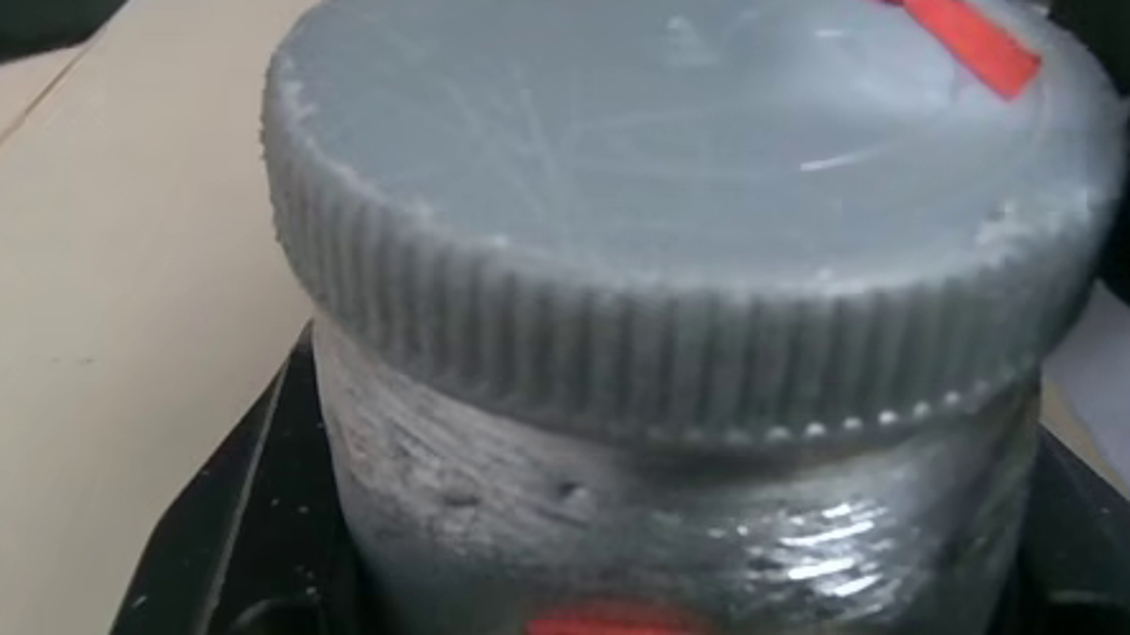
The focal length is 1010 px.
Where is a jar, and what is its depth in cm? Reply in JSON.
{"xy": [562, 343], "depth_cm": 5.0}
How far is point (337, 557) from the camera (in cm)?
6.3
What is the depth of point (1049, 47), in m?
0.06
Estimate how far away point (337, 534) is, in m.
0.06
